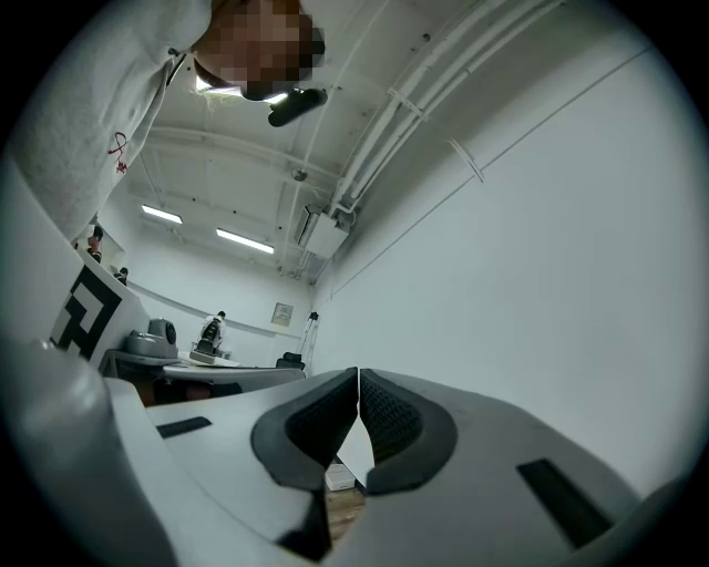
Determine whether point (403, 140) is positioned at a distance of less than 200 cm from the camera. yes
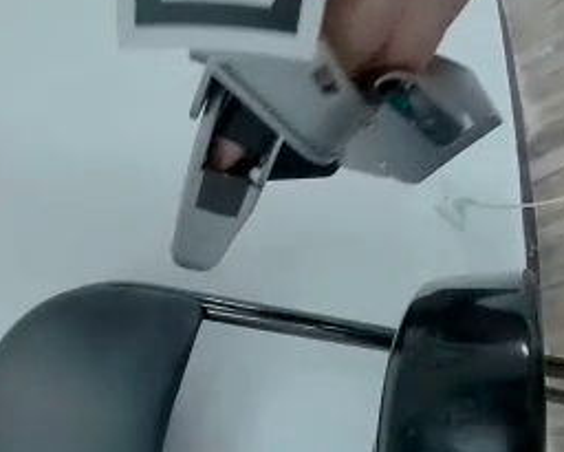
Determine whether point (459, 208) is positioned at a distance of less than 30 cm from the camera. no
